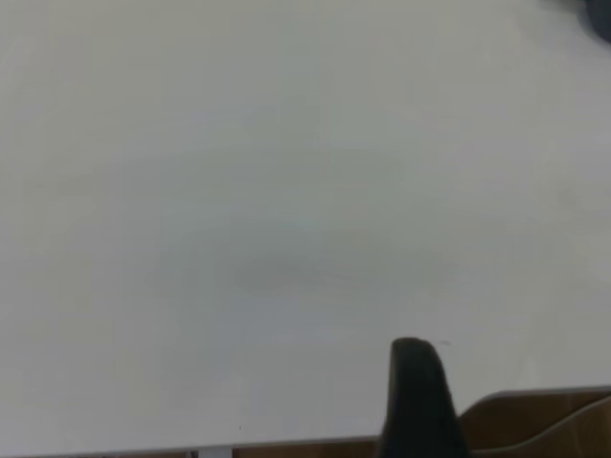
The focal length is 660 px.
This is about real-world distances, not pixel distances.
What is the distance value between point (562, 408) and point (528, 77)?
0.864 meters

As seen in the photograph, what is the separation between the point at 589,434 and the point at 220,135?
99.3cm

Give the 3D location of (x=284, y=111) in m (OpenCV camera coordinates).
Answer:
(-0.018, -0.101, 0.567)

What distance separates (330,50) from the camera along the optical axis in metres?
0.591

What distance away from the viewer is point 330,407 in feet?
1.526

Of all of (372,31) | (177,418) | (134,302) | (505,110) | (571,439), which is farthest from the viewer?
(571,439)

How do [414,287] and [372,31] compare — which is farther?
[372,31]

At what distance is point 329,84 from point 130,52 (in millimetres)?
183

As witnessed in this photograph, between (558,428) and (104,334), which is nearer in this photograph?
(104,334)

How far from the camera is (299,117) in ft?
1.849

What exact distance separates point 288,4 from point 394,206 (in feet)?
0.743

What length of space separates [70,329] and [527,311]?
33.7 cm

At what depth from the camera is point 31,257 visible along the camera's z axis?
1.717ft

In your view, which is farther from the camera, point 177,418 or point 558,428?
point 558,428

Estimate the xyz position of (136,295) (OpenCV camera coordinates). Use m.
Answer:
(-0.128, 0.051, 0.506)

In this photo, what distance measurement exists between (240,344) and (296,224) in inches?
4.11

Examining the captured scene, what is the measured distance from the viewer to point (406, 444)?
0.093 meters

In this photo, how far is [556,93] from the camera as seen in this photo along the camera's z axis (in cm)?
55.9

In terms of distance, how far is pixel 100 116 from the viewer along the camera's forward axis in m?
0.575

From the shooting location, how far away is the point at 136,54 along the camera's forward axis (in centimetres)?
60.0

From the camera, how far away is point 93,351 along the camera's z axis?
490 millimetres

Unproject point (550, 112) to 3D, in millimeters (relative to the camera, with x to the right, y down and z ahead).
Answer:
(203, -96, 552)

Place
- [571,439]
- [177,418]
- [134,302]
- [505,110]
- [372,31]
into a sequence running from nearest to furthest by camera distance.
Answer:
1. [177,418]
2. [134,302]
3. [505,110]
4. [372,31]
5. [571,439]
